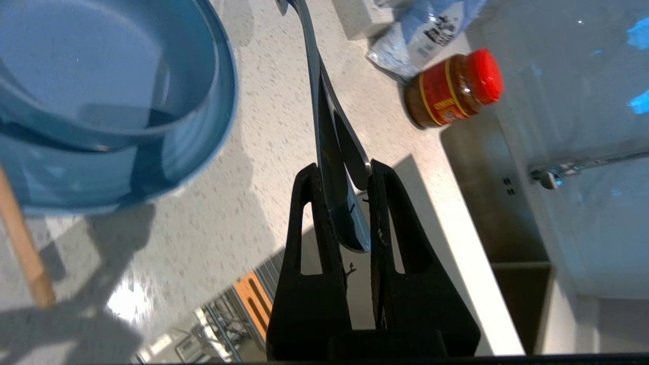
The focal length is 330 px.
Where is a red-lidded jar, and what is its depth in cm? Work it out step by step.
Pixel: (453, 86)
Edge pixels: (407, 110), (499, 69)
Apparent span = √((499 - 407)² + (110 - 69)²) = 101 px
Physical span ≈ 12.3 cm
Distance from the camera = focal length · physical span / apparent span = 330 · 12.3 / 101 = 40.2 cm
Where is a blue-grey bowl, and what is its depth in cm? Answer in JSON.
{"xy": [101, 76], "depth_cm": 20.0}
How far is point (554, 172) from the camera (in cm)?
77.2
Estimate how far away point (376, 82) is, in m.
0.406
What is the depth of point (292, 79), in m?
0.300
